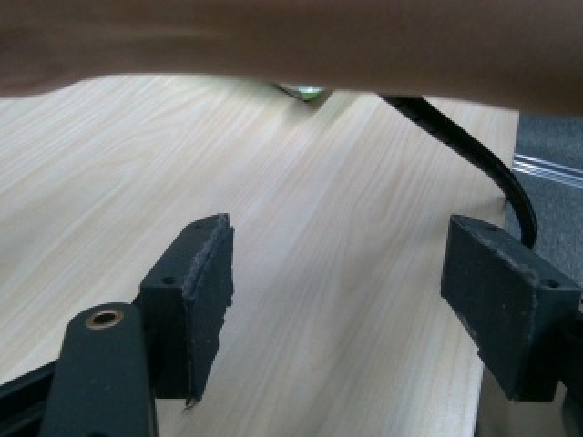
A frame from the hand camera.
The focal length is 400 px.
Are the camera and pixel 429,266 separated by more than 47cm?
no
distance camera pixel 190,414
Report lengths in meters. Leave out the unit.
0.160
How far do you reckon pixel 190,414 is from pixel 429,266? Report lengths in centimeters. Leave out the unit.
13.4
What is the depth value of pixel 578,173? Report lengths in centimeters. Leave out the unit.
119.2
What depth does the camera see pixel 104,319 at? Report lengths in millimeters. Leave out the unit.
69
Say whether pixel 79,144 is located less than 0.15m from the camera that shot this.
no
